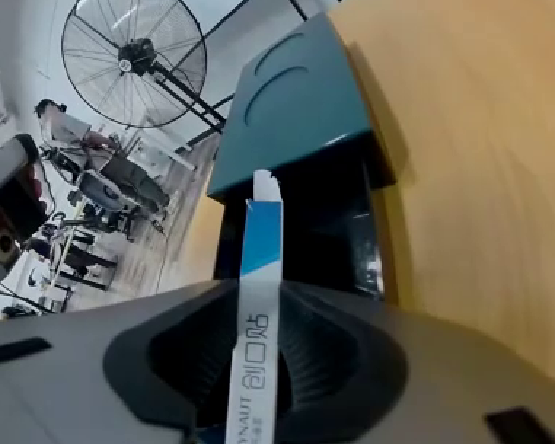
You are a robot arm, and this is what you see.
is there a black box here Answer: Yes
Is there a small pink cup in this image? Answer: No
